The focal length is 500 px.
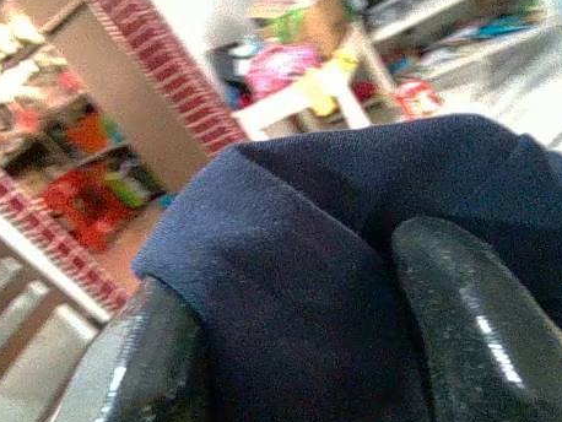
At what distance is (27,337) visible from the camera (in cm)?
102.4

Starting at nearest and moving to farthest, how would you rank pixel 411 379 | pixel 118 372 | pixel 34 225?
pixel 118 372, pixel 411 379, pixel 34 225

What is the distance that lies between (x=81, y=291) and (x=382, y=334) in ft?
4.119

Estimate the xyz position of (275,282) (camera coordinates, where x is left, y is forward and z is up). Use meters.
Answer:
(0.001, 0.078, -0.011)

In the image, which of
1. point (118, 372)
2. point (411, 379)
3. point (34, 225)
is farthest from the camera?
point (34, 225)

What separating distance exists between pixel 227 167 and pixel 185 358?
0.035 meters

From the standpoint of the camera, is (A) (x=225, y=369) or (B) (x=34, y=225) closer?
(A) (x=225, y=369)

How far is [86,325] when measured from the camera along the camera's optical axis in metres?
1.202

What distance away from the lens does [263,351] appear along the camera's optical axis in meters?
0.074

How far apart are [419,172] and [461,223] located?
0.013 m

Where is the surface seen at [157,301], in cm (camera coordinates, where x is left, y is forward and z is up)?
(1.7, 7.2, -1.3)

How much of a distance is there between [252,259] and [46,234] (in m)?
1.256

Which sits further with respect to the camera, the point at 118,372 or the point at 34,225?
the point at 34,225

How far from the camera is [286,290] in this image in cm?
7.8

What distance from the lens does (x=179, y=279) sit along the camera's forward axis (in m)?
0.073

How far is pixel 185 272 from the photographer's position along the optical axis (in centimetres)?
7.3

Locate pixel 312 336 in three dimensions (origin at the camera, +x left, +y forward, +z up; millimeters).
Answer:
(-5, 78, -20)

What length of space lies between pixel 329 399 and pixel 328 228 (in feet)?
0.089

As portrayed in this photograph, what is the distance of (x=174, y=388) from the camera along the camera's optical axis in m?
0.061

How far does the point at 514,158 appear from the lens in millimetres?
98

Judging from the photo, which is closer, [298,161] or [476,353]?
[476,353]

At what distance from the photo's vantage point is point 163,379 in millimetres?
61

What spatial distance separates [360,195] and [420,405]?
37 millimetres
